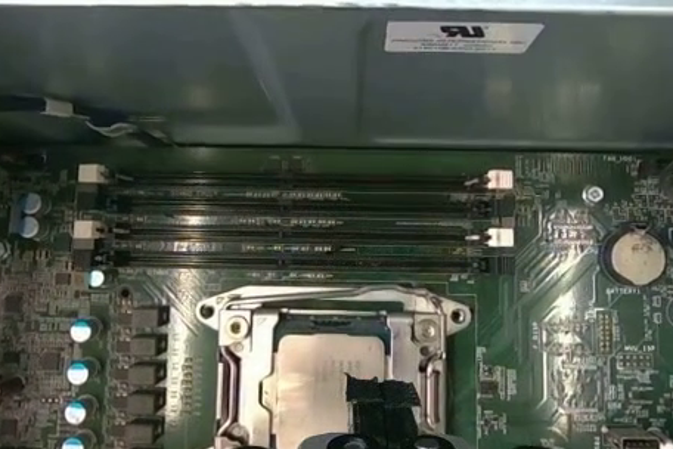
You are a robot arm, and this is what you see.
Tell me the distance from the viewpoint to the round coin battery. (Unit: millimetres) The depth is 217 mm.
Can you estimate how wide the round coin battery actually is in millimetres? I'd estimate 24 mm.
